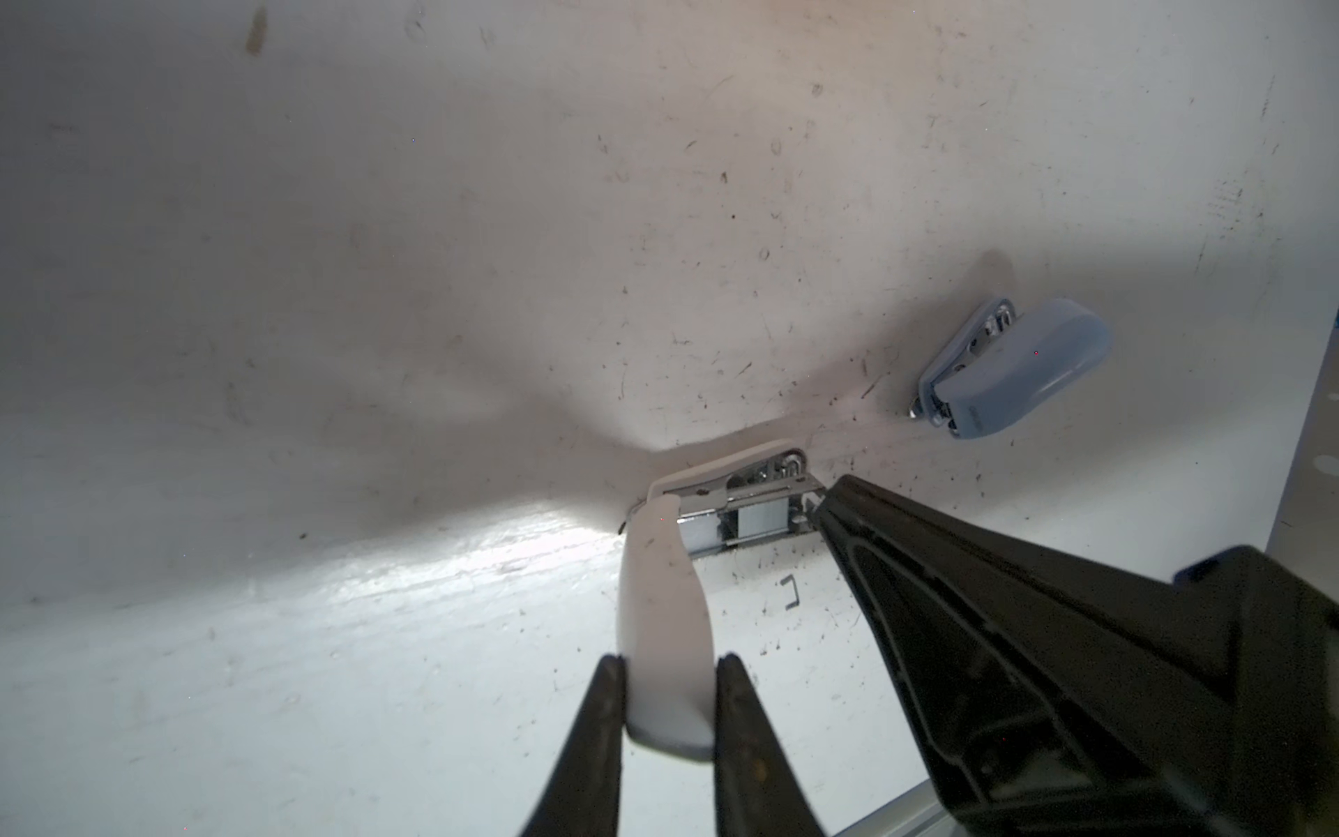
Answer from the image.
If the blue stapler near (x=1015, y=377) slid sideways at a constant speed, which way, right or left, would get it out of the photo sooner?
Right.

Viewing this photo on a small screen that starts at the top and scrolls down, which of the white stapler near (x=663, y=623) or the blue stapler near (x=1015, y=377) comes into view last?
The white stapler.

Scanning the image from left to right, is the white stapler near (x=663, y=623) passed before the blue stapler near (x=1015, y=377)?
Yes.

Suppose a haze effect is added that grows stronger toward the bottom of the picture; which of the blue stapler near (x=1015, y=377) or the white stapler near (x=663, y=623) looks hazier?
The white stapler.

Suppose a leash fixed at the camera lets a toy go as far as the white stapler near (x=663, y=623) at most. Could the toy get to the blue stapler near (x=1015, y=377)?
No.

